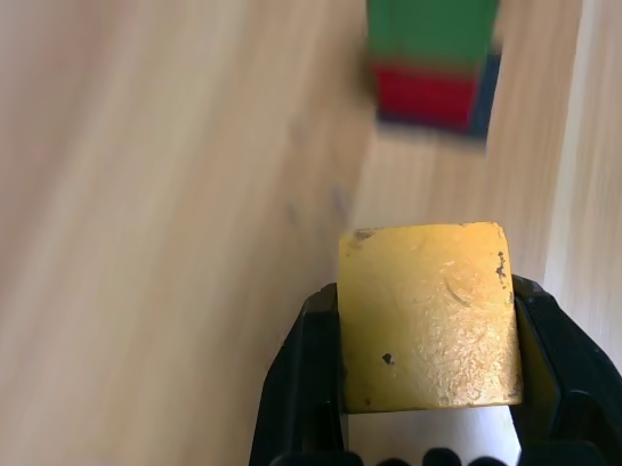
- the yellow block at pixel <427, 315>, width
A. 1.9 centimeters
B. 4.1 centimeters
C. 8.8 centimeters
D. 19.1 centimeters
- B
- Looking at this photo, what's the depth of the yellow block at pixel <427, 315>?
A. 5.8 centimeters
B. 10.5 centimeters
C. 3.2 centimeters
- B
